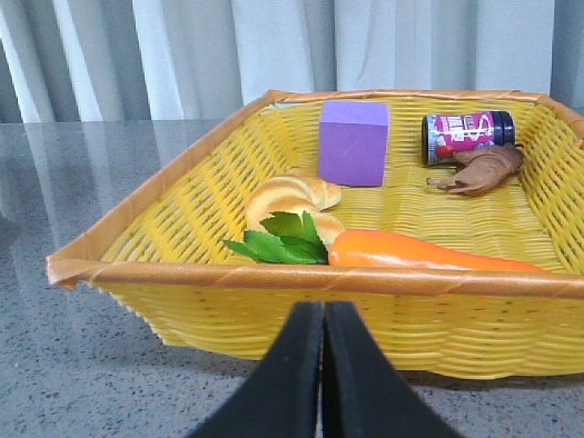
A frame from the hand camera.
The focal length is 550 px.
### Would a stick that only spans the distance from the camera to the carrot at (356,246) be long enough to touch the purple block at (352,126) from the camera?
no

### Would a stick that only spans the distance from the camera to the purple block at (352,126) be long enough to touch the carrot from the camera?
yes

